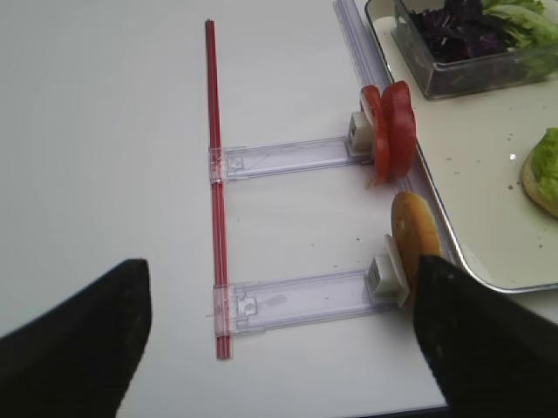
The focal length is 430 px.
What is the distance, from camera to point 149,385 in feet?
0.99

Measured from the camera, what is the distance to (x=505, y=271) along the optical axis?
335 millimetres

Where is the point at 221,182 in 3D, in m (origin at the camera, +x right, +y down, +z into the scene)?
(-0.055, -0.006, 0.396)

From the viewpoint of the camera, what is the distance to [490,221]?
14.12 inches

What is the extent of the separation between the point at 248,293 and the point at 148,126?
0.688ft

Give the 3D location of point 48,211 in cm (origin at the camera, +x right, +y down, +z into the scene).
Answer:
(-20.9, 2.0, 38.8)

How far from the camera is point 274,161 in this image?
0.41m

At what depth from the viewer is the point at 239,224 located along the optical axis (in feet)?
1.22

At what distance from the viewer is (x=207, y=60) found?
491 millimetres

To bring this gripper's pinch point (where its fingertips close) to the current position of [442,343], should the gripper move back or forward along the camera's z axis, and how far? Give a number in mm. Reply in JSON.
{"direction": "back", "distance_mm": 18}

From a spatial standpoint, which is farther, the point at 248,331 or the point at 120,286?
the point at 248,331

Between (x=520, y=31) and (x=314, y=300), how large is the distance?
0.37 m

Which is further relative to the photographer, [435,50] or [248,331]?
[435,50]

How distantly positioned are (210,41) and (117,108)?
13.8 centimetres

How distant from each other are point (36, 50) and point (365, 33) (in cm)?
39.2

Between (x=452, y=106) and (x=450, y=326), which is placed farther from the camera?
(x=452, y=106)

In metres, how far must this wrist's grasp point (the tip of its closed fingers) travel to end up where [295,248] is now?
0.24

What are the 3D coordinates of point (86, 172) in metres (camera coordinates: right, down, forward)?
(-0.184, -0.015, 0.410)

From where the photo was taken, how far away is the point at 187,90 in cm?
46.6

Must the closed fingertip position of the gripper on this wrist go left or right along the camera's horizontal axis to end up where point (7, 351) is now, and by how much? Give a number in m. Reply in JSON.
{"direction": "left", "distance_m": 0.047}

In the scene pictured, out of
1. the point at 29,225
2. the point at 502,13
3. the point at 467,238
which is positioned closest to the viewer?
the point at 467,238

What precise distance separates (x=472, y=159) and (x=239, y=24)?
0.31 meters

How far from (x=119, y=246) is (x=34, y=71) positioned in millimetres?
268

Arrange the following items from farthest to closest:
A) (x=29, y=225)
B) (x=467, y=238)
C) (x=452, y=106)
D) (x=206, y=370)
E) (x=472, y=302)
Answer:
(x=452, y=106) > (x=29, y=225) > (x=467, y=238) > (x=206, y=370) > (x=472, y=302)

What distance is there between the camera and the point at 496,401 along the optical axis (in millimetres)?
80

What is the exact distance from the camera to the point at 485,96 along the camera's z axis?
43.6 cm

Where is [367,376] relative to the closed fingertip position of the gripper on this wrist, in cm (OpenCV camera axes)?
(6.0, 10.3, 17.8)
